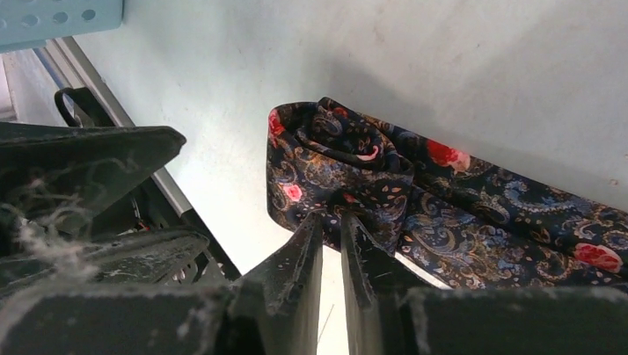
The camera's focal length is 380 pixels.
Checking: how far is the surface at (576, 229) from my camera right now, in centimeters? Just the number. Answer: 11.0
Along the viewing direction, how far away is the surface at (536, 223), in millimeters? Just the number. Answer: 118
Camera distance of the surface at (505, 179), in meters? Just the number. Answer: 0.119
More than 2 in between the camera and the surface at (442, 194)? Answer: yes
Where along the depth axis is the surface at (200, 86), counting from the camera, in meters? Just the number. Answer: 0.226
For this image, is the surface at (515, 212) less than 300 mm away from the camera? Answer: yes
